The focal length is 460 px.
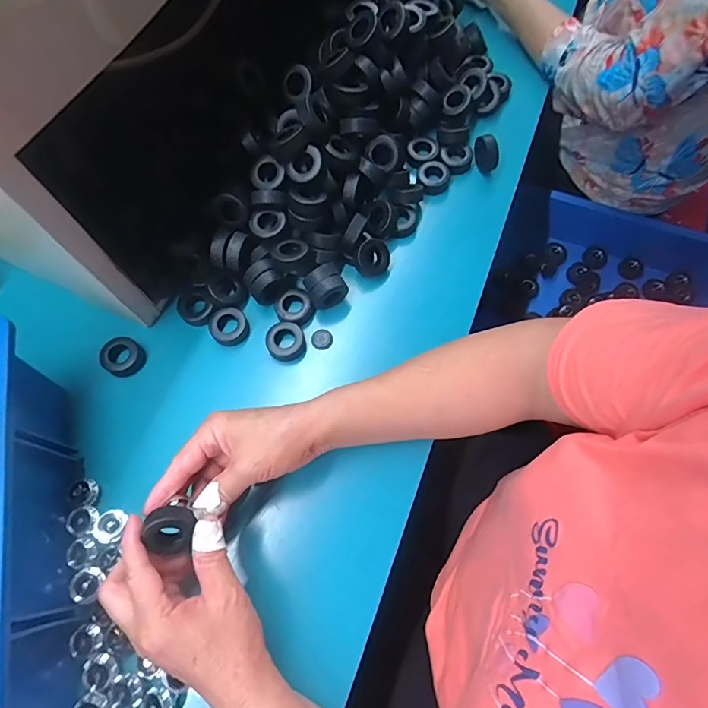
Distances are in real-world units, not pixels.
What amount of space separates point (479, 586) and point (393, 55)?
0.569 metres

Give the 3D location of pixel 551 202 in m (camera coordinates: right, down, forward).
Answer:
(0.360, -0.276, 0.834)

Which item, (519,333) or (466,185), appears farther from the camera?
(466,185)

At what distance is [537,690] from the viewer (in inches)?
9.82

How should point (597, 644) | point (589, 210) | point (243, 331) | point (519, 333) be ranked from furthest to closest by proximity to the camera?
point (589, 210) → point (243, 331) → point (519, 333) → point (597, 644)

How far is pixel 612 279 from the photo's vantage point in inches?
32.83

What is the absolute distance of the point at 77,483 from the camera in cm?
40.6

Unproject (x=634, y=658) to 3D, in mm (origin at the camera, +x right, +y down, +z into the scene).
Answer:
(130, 141, 212)

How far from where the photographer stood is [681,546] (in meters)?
0.220

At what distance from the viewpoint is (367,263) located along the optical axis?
480 mm

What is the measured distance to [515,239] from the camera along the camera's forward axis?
2.641 feet

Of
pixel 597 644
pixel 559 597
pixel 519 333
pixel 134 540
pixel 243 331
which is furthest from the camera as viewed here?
pixel 243 331

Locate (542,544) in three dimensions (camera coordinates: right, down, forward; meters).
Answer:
(0.121, 0.123, 0.295)

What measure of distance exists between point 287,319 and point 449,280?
0.336 m

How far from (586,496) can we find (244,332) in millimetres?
330

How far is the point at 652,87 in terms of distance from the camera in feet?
1.848

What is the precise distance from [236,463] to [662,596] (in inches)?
10.56

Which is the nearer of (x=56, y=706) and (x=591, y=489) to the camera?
(x=591, y=489)

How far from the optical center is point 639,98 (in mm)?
591

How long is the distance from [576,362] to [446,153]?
0.341 m

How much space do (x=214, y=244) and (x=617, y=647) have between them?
437mm

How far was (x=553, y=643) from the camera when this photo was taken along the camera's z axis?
0.255 meters

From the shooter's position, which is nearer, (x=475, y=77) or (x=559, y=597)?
(x=559, y=597)
